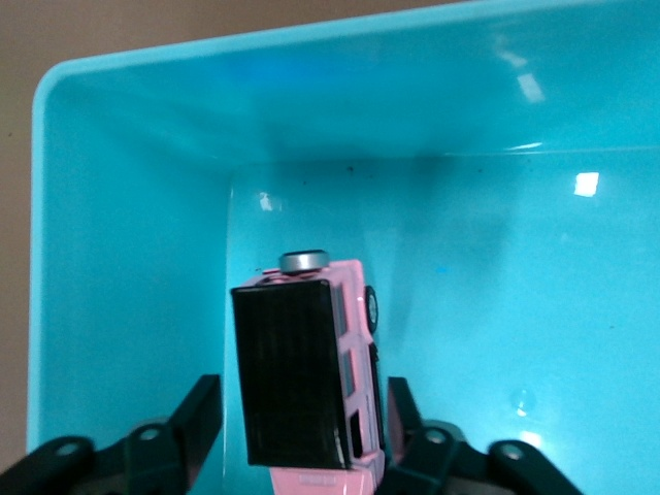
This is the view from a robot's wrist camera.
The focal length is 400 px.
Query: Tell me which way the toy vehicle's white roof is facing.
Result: The roof is black, not white.
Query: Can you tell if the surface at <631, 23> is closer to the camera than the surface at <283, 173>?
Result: yes
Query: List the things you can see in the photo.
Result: A pink toy jeep with a black roof, a blue plastic bin, two black gripper fingers and a brown surface are in view.
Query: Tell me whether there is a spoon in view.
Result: No, there's no spoon.
